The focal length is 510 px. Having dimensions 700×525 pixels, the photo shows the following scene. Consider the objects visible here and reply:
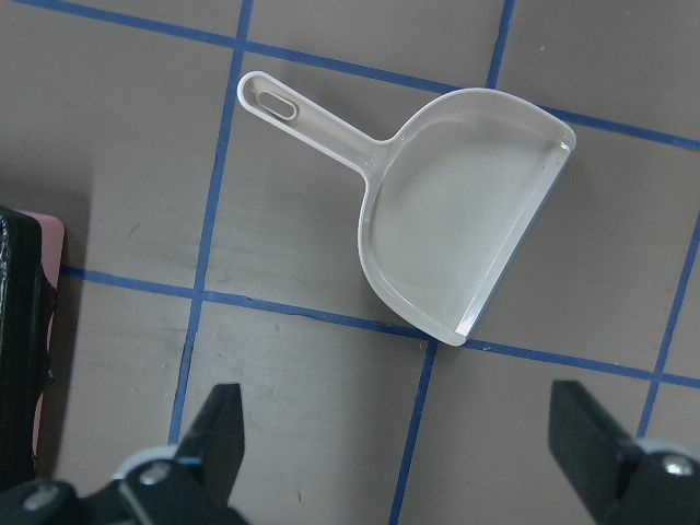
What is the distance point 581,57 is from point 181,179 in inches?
15.81

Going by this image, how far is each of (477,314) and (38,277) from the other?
0.403m

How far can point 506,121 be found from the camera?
493mm

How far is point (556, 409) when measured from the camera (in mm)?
137

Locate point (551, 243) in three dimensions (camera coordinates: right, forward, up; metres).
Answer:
(0.193, 0.512, 0.019)

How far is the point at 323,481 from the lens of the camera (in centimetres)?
53.2

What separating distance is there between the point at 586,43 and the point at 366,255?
0.961ft

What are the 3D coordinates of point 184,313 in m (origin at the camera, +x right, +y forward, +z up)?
(-0.172, 0.505, -0.051)

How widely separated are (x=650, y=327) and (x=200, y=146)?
1.597ft

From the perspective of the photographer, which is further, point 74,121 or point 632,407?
point 632,407

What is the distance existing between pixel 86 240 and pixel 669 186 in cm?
57.5

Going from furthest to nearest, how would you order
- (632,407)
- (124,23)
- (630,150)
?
1. (632,407)
2. (630,150)
3. (124,23)

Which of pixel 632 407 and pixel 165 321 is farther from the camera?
pixel 632 407

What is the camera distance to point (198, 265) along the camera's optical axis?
49.9 cm

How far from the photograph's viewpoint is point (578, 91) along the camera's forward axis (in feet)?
1.620

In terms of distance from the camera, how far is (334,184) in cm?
49.5

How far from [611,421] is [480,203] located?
0.401 meters

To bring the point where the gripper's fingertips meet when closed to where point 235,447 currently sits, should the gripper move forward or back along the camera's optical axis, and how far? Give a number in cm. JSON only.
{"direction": "back", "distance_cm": 2.3}

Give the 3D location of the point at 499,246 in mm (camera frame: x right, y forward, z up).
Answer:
(139, 507, 15)

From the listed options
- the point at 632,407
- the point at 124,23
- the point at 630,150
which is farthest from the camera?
the point at 632,407

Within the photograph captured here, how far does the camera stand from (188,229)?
495 millimetres

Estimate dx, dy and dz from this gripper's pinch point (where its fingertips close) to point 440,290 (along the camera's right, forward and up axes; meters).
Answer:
(0.070, 0.349, 0.010)

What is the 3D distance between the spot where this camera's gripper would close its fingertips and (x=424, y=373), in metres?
0.376

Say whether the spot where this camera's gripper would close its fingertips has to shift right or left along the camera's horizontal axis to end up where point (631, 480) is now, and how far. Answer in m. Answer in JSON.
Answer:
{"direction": "right", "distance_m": 0.040}

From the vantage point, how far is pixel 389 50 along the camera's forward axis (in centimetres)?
48.2

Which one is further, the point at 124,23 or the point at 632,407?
the point at 632,407

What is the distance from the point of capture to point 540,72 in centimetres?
49.0
